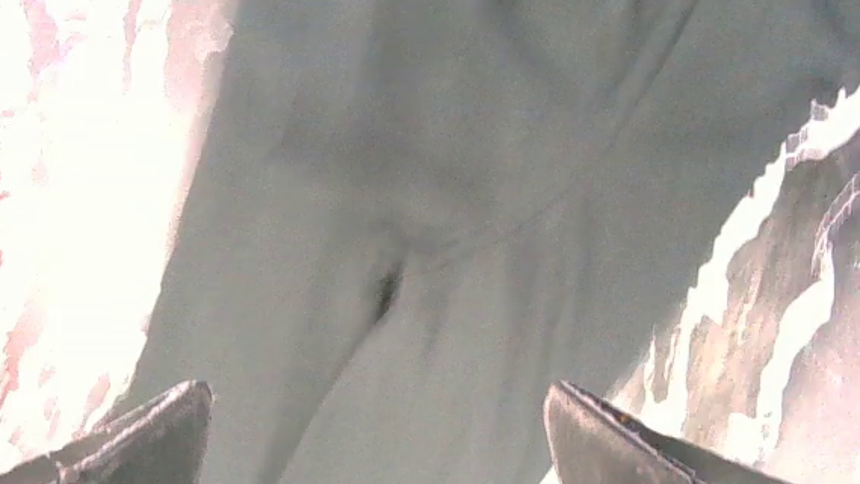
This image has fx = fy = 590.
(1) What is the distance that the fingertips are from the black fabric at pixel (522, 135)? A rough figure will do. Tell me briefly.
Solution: Something like 15 centimeters.
